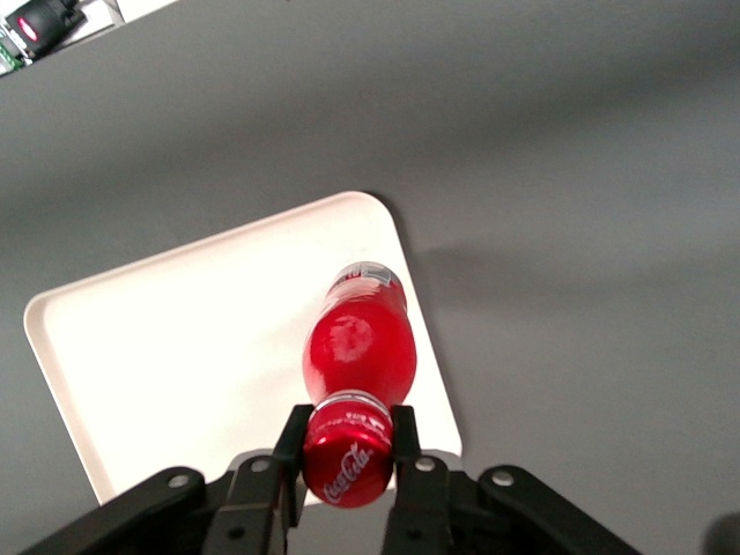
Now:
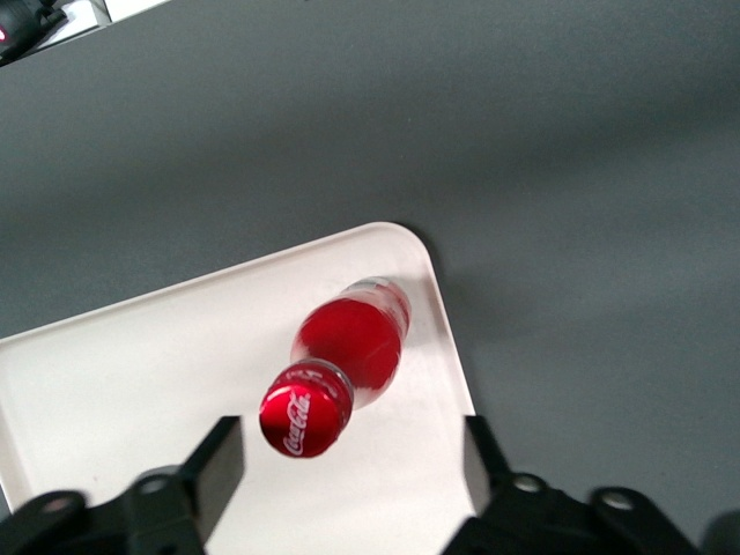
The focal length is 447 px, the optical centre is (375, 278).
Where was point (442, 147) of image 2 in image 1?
[403, 128]
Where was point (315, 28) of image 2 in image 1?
[295, 25]
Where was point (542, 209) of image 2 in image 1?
[487, 180]
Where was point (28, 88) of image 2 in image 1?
[58, 81]
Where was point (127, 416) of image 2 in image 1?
[153, 353]
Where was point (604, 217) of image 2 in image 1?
[538, 186]
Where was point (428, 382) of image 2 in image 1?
hidden
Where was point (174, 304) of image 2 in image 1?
[186, 261]
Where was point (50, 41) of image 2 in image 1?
[72, 38]
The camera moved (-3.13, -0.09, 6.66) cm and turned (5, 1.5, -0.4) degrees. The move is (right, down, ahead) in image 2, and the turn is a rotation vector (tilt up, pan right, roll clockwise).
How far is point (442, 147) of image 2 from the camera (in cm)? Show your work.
In image 1: (403, 128)
Lens distortion: small
Without the rotation = (403, 128) rotated by (-5, -1.5, 0.4) degrees = (392, 171)
Parallax in x = 392 - 442 = -50 px
Pixels from centre = 392 - 375 = 17 px
Depth = (focal length * move right - pixels from centre * move ahead) / parallax = (447 * (-3.13) - 17 * 6.66) / (-50) = (-1399.11 - 113.22) / (-50) = -1512.33 / (-50) = 30.2 cm
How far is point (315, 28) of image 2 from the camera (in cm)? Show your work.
In image 1: (295, 25)
Lens distortion: small
Without the rotation = (295, 25) rotated by (-5, -1.5, 0.4) degrees = (288, 73)
Parallax in y = 73 - 28 = 45 px
Pixels from centre = 73 - 278 = -205 px
Depth = (focal length * move down - pixels from centre * move ahead) / parallax = (447 * (-0.09) - (-205) * 6.66) / 45 = (-40.23 - (-1365.3)) / 45 = 1325.07 / 45 = 29.4 cm
